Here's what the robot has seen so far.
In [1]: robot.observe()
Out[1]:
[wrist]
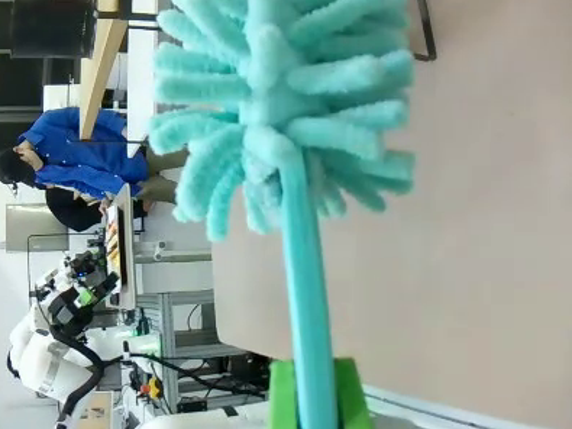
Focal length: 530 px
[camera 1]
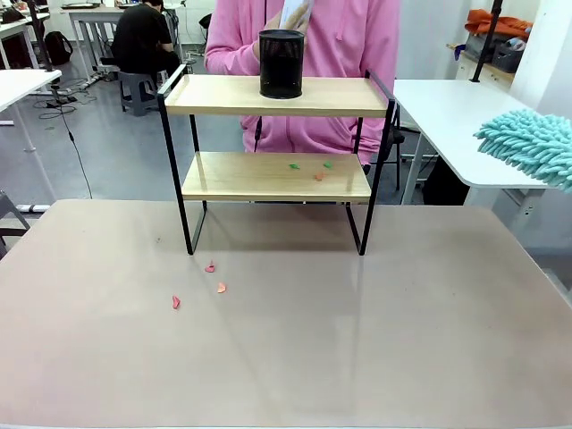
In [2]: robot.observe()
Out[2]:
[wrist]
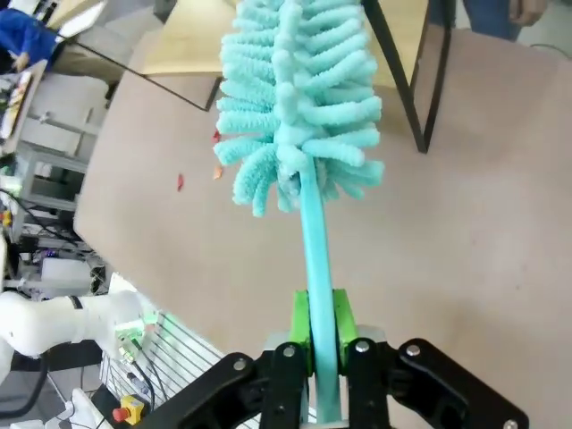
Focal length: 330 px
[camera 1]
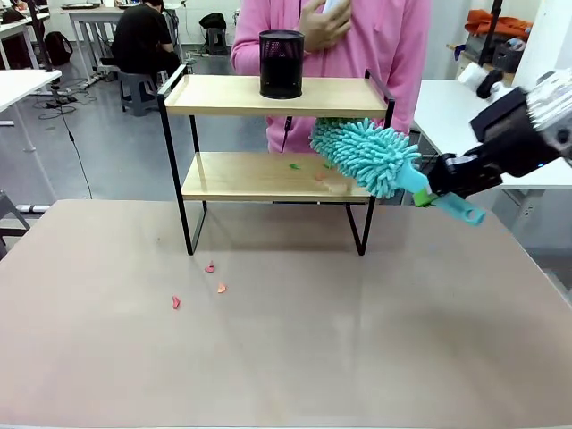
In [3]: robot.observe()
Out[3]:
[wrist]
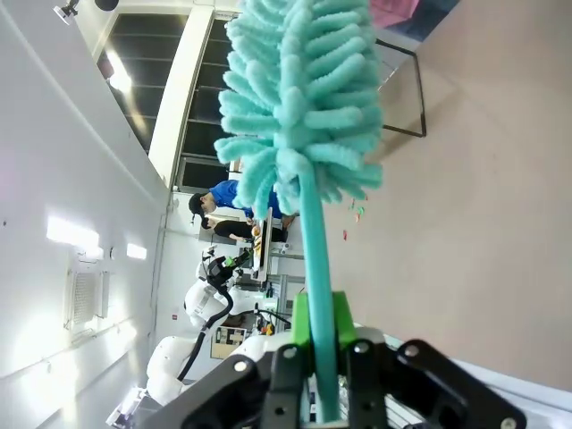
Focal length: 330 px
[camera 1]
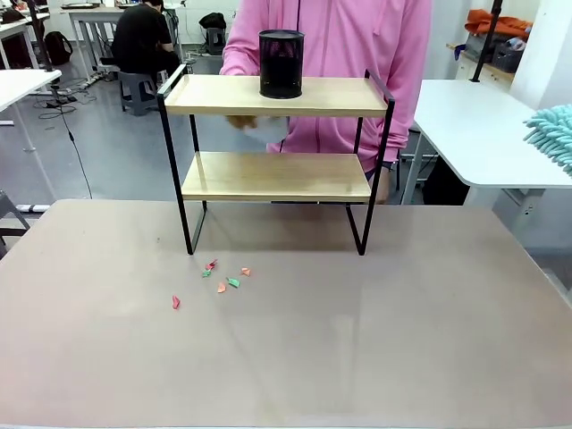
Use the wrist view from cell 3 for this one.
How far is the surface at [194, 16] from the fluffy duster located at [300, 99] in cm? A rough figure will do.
663
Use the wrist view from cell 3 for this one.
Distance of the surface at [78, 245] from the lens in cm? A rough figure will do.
271
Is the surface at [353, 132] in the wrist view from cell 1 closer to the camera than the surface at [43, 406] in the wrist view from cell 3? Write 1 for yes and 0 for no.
1
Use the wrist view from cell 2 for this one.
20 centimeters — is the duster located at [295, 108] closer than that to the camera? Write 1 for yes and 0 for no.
1
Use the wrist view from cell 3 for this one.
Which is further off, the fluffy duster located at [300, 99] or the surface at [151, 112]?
surface at [151, 112]
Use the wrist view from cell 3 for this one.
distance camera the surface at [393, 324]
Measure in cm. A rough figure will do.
59
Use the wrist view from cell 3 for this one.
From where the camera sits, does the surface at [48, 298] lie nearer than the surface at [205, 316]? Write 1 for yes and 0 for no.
0
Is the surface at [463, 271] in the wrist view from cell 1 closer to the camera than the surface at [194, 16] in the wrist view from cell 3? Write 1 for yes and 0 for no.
1
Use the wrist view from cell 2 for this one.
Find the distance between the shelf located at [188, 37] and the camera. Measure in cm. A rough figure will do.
34
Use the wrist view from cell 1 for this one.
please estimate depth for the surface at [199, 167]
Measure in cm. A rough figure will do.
15
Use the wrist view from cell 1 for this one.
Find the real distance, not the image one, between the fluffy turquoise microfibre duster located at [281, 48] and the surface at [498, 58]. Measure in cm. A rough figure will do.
40
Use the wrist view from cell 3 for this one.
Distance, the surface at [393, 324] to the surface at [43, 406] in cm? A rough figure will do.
278
